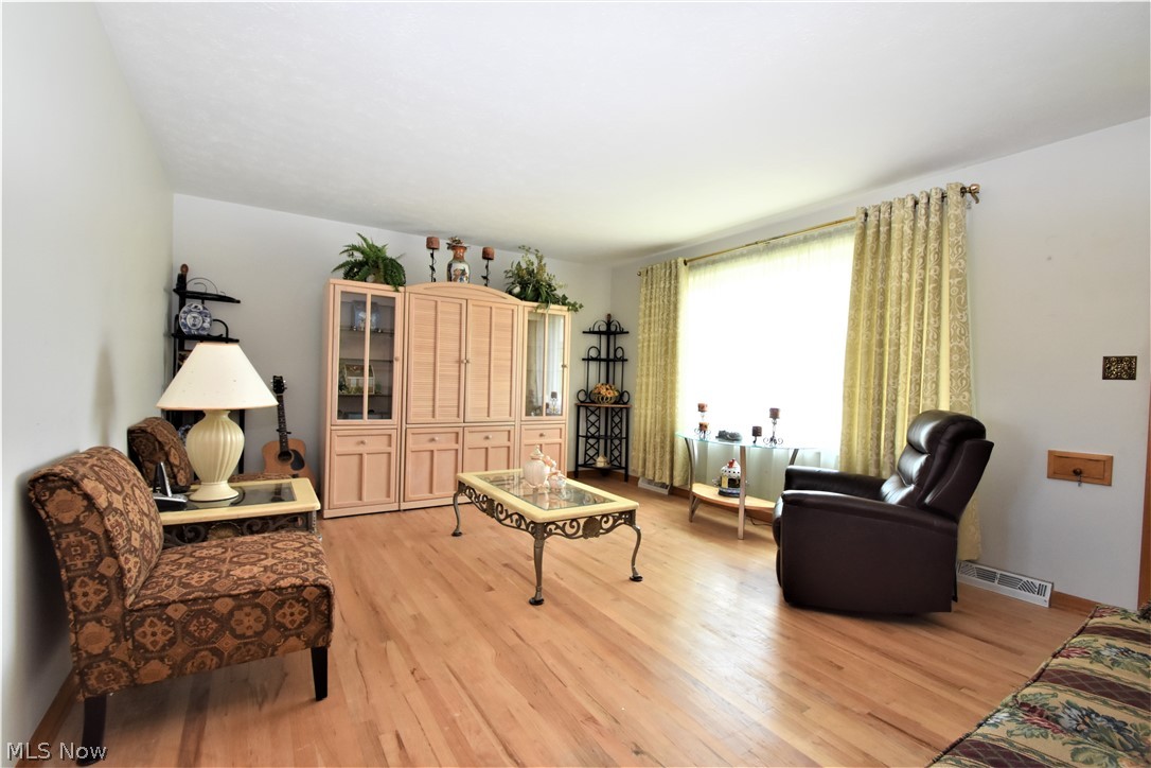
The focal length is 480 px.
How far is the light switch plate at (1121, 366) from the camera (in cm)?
233.2
